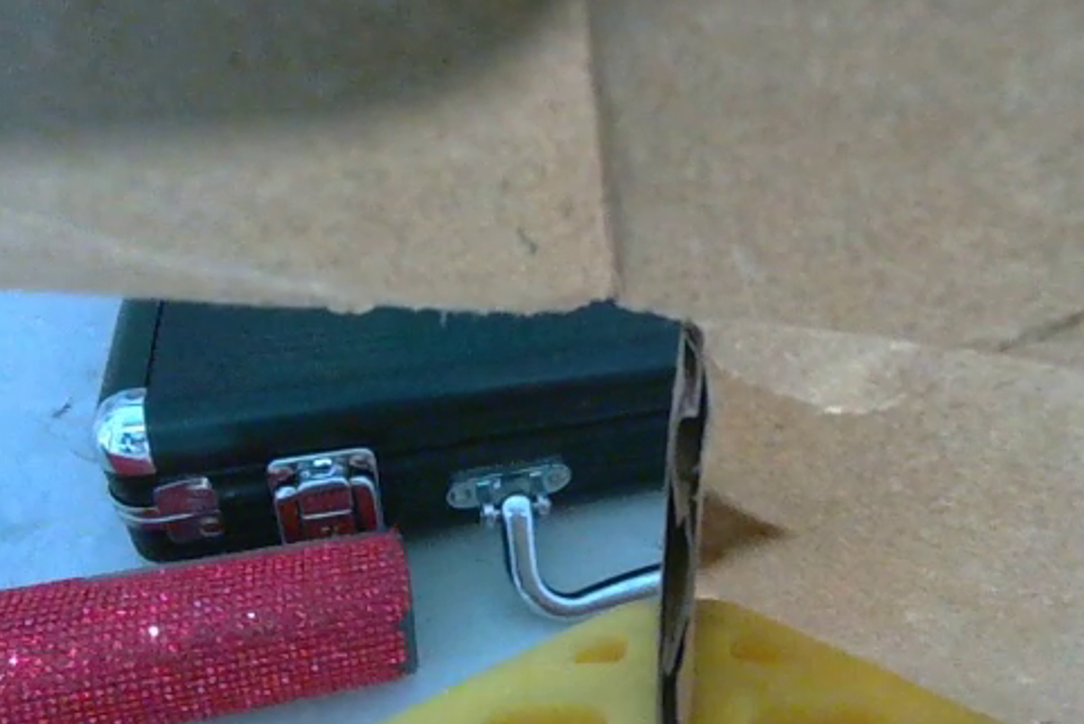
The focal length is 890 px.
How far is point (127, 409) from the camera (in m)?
0.215
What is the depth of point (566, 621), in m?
0.253
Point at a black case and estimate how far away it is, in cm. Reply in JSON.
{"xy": [400, 404], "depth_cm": 23.3}
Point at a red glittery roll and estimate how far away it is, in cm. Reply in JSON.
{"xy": [129, 652], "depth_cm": 19.6}
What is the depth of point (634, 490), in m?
0.285
